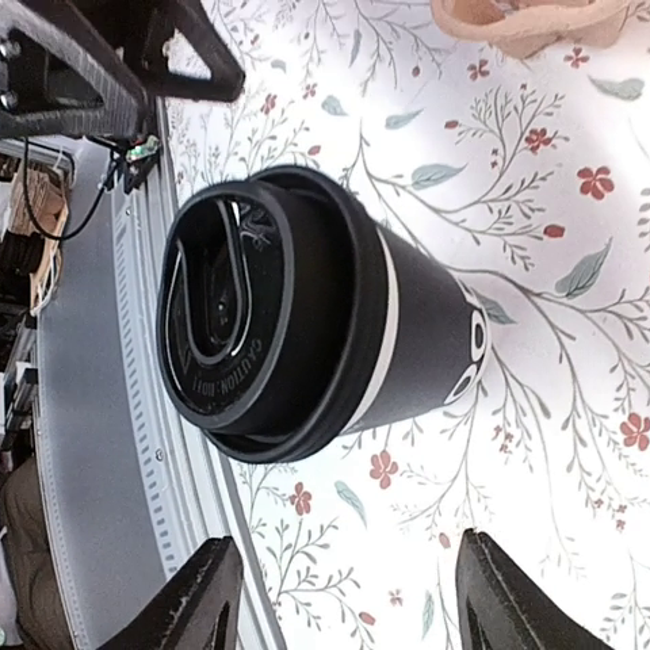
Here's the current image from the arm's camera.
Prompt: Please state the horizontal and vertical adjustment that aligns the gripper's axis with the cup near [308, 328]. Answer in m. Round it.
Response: left 0.01, up 0.04

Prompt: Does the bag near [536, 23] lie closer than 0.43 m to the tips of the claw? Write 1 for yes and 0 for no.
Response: 1

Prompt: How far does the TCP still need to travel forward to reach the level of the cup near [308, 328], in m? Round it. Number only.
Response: 0.03

